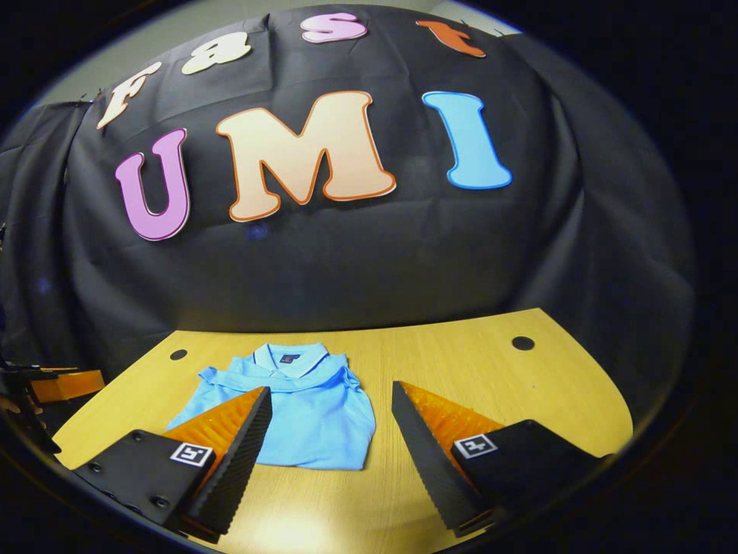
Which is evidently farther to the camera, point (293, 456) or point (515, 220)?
point (515, 220)

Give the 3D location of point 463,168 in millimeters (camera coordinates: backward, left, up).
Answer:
(-464, -215, 266)

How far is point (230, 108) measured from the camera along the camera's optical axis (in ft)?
1.24

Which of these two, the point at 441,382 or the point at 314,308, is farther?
the point at 314,308

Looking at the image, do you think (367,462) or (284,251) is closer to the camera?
(367,462)

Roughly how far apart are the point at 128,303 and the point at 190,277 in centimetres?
29.5

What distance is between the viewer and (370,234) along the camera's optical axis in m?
0.50

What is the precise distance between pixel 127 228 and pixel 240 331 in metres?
0.45

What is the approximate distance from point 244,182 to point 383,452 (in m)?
0.60

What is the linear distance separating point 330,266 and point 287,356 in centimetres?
24.7

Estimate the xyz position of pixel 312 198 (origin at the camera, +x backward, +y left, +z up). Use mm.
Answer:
(-465, 109, 182)

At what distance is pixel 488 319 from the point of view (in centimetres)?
54.7

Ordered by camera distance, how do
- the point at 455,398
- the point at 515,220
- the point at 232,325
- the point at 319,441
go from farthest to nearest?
1. the point at 232,325
2. the point at 515,220
3. the point at 455,398
4. the point at 319,441

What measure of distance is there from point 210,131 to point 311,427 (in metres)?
0.71

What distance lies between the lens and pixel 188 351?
491 millimetres

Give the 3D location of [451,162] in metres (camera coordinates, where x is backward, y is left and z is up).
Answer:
(-0.461, -0.189, 0.277)

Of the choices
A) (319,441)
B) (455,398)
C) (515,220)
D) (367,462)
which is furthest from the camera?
(515,220)

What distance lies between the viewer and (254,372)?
0.43 meters

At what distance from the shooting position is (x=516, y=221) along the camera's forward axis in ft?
1.66

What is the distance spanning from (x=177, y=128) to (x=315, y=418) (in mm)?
768

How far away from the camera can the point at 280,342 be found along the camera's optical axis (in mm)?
541

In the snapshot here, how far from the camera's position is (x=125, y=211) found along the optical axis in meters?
0.36

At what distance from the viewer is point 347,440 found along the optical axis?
0.880 ft
